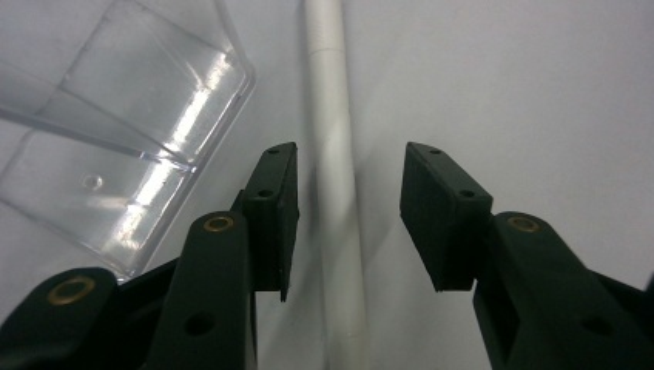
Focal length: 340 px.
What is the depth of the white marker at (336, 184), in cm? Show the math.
Real size ≈ 1.2 cm
Edge pixels: (316, 186), (353, 183)
Size in pixels = √((353 - 316)² + (186 - 183)²) = 37 px
Depth = focal length × real size / size in pixels = 340 × 1.2 / 37 = 11.0 cm
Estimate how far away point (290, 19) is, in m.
0.12
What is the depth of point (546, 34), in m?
0.13
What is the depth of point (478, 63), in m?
0.12
